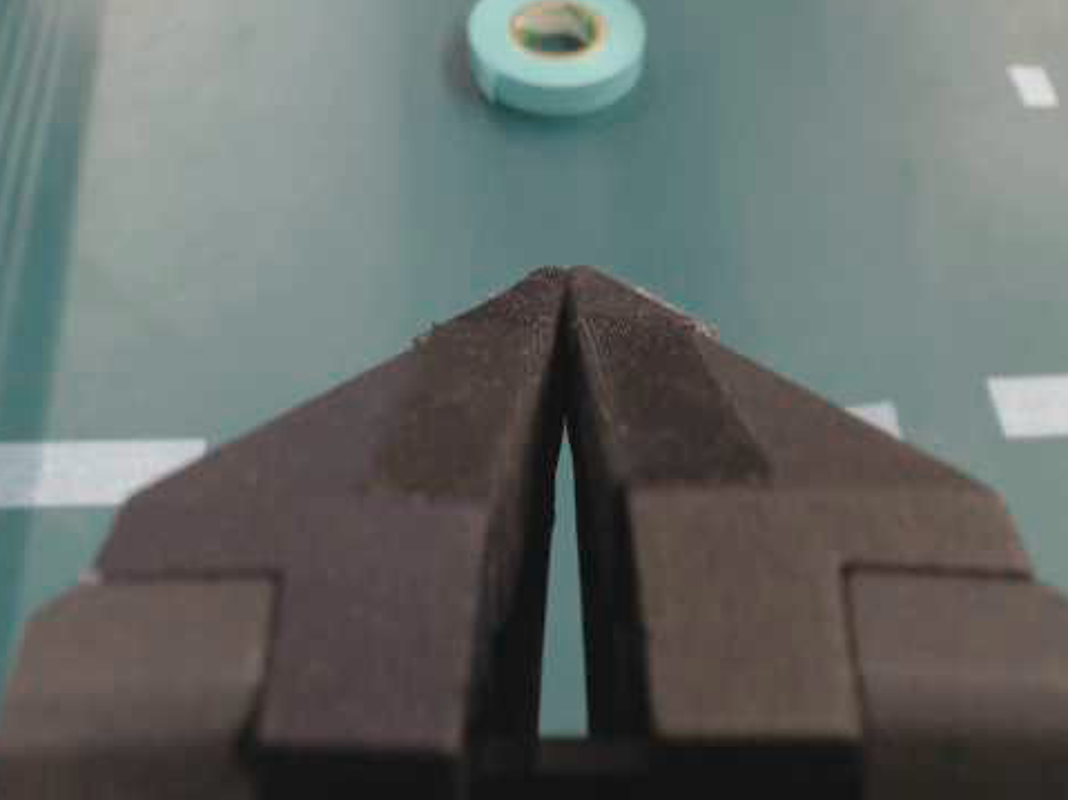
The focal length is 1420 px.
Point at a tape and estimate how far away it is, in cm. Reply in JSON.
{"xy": [554, 41], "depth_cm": 43.7}
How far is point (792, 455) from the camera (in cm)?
8.9
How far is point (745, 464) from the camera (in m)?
0.088
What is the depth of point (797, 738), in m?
0.068
